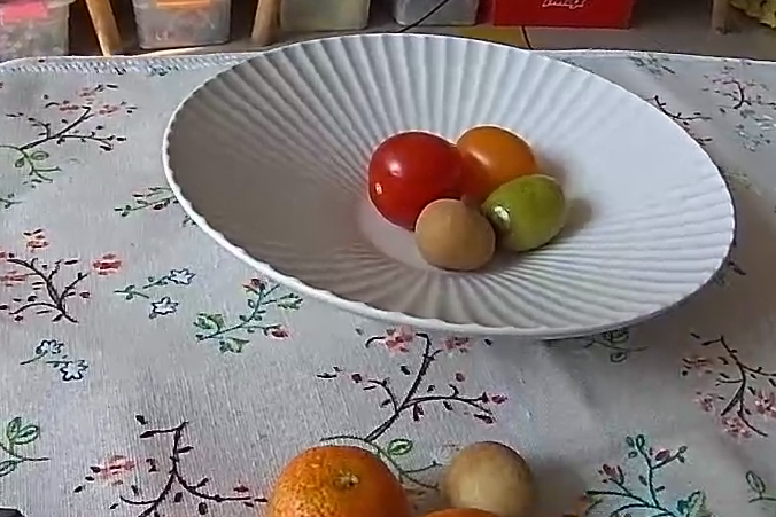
If the orange tomato at pixel x=494, y=162 is ranked as less distant from the camera than the small tan fruit at pixel x=488, y=483, is that ranking wrong or correct?
Answer:
wrong
By the rule that equal-sized things look smaller with distance, which of two equal-sized objects at these positions would seem largest, the orange tomato at pixel x=494, y=162 or the small tan fruit at pixel x=488, y=483?
Answer:
the small tan fruit
If the robot must leave behind whichever item appears nearer the top of the photo, which of the small tan fruit at pixel x=488, y=483 or the red tomato at pixel x=413, y=179 does it take?
Answer:
the small tan fruit
